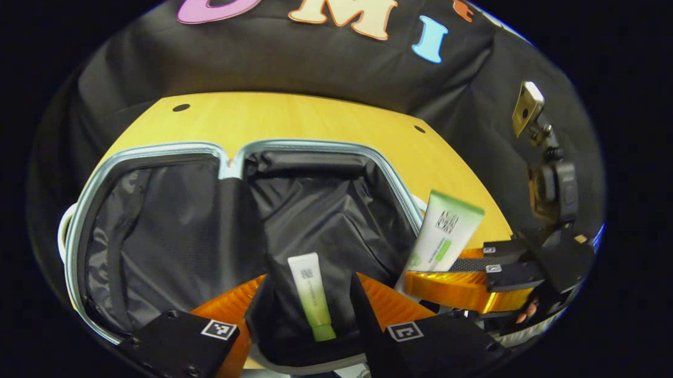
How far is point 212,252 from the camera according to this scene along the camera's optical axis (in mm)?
136

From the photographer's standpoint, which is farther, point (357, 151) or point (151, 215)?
point (357, 151)

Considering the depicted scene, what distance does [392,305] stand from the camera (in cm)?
9.0

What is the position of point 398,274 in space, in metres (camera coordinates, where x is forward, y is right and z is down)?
(0.231, 0.087, 0.127)

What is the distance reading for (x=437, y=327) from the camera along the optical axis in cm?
5.7

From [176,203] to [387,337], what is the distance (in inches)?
9.69

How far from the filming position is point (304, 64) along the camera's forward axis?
495mm

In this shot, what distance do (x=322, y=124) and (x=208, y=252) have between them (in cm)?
43.8

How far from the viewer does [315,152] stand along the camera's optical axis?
0.288 m

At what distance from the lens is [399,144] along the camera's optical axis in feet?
1.775

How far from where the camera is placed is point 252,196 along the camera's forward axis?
232 millimetres

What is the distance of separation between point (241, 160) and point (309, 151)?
10.4cm

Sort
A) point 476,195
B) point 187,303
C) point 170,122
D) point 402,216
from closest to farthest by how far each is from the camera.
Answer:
1. point 187,303
2. point 402,216
3. point 170,122
4. point 476,195

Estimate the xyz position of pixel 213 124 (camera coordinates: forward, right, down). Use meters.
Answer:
(0.358, -0.274, -0.173)

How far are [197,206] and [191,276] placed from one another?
91mm

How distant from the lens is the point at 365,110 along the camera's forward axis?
2.178ft

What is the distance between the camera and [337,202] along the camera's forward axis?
29.6cm

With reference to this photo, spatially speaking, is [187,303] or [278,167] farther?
[278,167]

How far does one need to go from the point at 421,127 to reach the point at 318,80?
464mm

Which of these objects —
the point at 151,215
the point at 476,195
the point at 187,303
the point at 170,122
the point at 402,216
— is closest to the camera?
the point at 187,303

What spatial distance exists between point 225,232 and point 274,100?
52.4 cm

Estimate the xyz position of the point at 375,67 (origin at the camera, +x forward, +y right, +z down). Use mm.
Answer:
(558, 152, -486)

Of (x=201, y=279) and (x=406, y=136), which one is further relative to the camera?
(x=406, y=136)
